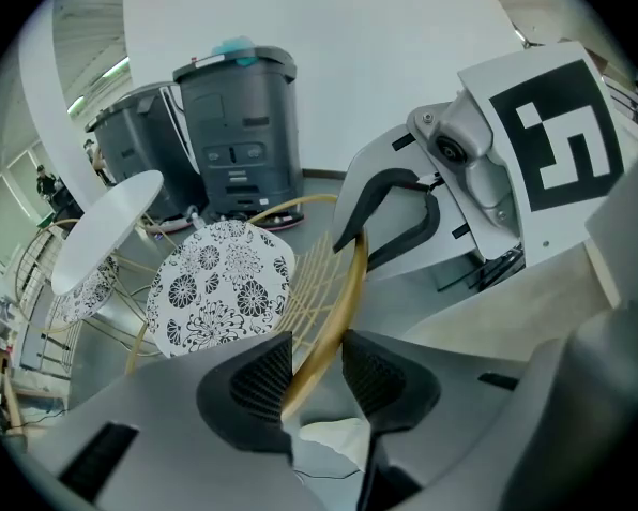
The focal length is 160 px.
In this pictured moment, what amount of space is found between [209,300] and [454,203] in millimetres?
478

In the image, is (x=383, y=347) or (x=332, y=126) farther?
(x=332, y=126)

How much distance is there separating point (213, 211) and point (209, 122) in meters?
0.607

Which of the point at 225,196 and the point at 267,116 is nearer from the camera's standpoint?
the point at 267,116

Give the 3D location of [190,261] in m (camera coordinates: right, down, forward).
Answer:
(-0.382, 0.022, 0.405)

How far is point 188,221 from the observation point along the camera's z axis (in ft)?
3.304

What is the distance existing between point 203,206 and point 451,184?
1429 mm

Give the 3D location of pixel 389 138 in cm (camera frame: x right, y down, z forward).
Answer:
(4.9, -8.2, 9.3)

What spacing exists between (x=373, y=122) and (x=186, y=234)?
1.752 m

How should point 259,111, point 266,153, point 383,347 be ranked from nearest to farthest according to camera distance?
point 383,347
point 259,111
point 266,153

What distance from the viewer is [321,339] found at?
11.5cm

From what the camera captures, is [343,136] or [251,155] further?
[343,136]

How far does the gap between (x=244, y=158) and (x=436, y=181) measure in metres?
0.911

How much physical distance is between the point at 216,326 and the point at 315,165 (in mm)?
1530

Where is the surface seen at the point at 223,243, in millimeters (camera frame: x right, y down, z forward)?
(-286, -34, 441)

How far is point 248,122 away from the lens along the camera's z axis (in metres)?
0.577

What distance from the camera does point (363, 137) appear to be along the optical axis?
1.191m

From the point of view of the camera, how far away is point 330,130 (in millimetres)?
1168

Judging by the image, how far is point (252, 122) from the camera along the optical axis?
0.578 meters

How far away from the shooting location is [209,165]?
0.744 meters

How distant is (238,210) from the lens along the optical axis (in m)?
1.010

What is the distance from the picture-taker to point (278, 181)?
33.22 inches

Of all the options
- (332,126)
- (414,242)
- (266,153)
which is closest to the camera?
(414,242)
